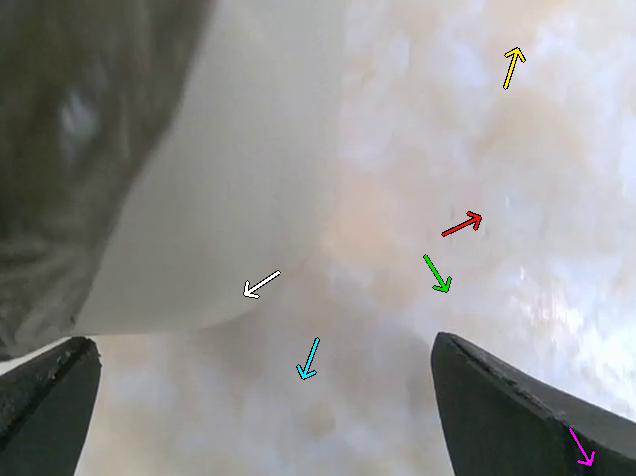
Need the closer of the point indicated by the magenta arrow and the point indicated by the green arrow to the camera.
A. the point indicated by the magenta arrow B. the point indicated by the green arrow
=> A
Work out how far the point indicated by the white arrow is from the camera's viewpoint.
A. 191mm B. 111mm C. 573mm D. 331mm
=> A
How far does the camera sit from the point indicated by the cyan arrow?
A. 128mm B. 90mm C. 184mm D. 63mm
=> C
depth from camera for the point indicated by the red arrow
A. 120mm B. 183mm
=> B
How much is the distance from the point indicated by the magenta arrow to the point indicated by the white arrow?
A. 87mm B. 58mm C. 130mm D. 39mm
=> C
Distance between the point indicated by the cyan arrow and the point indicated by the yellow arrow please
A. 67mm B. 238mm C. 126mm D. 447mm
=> C
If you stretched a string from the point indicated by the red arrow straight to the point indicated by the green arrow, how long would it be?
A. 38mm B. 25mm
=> B
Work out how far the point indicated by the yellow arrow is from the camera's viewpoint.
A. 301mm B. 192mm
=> B
